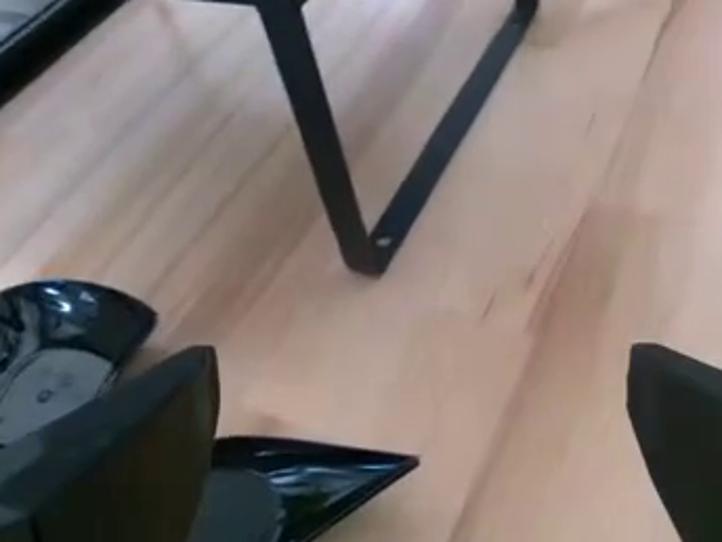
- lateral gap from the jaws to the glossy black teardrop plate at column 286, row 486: 3.7 centimetres left
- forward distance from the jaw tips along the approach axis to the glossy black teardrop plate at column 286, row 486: 8.6 centimetres
